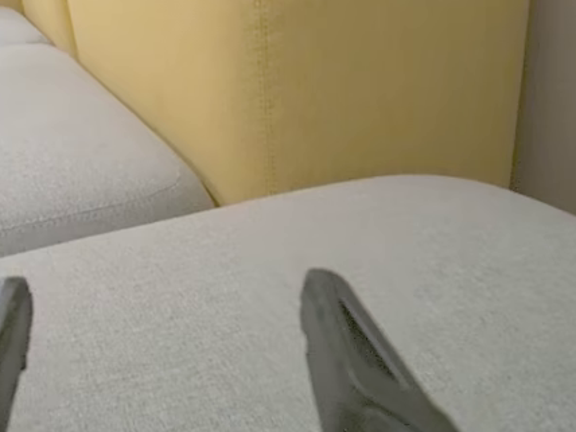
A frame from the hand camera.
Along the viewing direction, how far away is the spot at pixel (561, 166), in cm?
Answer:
~74.4 centimetres.
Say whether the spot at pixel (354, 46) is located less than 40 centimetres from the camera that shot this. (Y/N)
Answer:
N.
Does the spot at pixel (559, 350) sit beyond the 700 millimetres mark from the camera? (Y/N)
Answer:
N.
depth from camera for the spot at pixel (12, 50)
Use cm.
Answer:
~139.0 centimetres.
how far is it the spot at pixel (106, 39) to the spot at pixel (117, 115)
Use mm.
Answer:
~347 millimetres.
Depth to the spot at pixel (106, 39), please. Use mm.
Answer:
~1154 millimetres.
